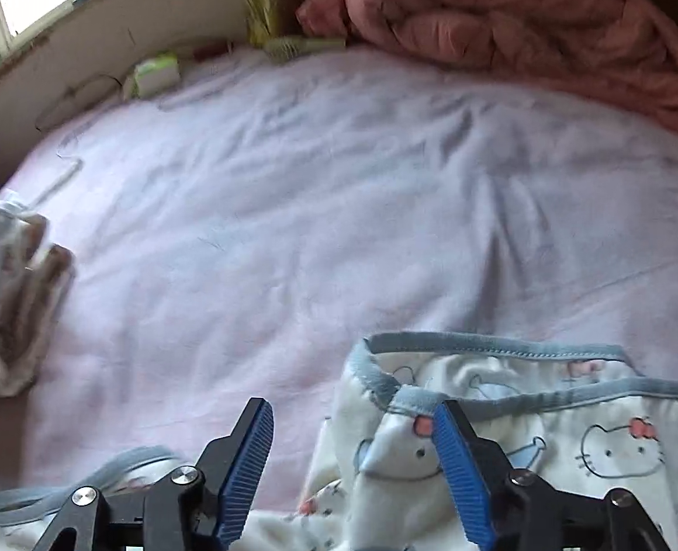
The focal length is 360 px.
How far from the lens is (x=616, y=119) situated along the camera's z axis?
1.226 ft

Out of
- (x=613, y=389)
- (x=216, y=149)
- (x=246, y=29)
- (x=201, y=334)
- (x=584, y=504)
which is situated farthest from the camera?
(x=246, y=29)

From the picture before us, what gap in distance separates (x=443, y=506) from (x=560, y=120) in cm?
44.7

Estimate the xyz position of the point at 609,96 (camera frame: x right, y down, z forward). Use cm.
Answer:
(43.7, -31.4, 41.4)

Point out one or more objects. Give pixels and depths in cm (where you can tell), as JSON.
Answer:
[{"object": "pink bed sheet", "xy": [352, 215], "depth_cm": 26.4}, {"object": "pink quilt", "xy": [527, 11]}]

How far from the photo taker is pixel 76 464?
0.153 meters

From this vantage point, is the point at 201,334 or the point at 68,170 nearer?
the point at 201,334

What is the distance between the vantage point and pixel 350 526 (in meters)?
0.129

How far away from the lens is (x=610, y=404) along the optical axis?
0.460 ft

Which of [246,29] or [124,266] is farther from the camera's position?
[246,29]

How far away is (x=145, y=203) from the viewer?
0.324 meters

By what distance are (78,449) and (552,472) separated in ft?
0.860

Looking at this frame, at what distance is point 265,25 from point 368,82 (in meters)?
0.461

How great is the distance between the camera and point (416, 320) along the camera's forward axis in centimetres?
19.8

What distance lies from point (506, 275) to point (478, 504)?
0.581ft

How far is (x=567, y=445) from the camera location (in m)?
0.134

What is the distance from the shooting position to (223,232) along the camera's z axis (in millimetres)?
272

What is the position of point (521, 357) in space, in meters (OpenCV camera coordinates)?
(0.096, 0.041, 0.168)
